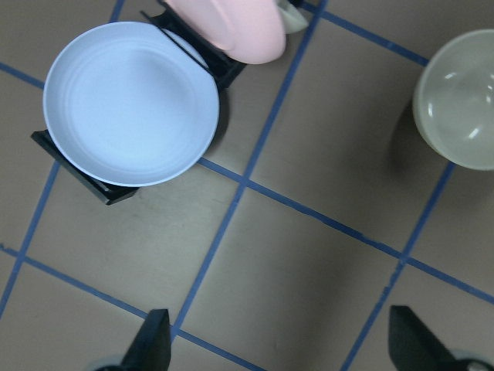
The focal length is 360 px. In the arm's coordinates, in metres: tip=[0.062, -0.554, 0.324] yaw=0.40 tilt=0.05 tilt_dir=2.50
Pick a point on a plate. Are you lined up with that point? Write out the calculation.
Plate: at (131, 107)
Where the gripper would land: (266, 210)
Offset right in the picture: about -0.169 m
Offset up in the picture: about 0.140 m
Picture right, in the arm's axes = (cos(yaw), sin(yaw)) = (cos(0.40), sin(0.40)) = (0.921, 0.389)
Picture up, in the arm's axes = (-sin(yaw), cos(yaw)) = (-0.389, 0.921)
Move = offset right * picture right + offset up * picture up = -0.169 * (0.921, 0.389) + 0.140 * (-0.389, 0.921) = (-0.210, 0.063) m
Goal = tip + move = (0.062, -0.554) + (-0.210, 0.063) = (-0.148, -0.491) m
Distance to move = sqrt((-0.210)^2 + 0.063^2) = 0.219 m
Lined up (within 0.02 m)? 0.219 >= 0.02, so no
